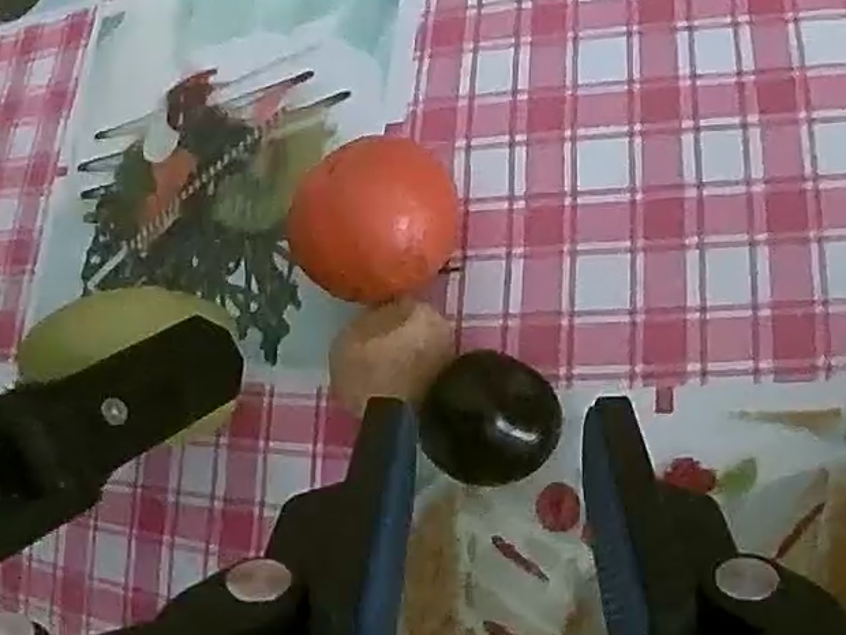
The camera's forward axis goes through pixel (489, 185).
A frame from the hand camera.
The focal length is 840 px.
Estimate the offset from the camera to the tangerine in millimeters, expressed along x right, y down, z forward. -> (-22, 2, 163)
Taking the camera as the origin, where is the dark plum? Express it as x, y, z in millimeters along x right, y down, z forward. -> (0, 38, 151)
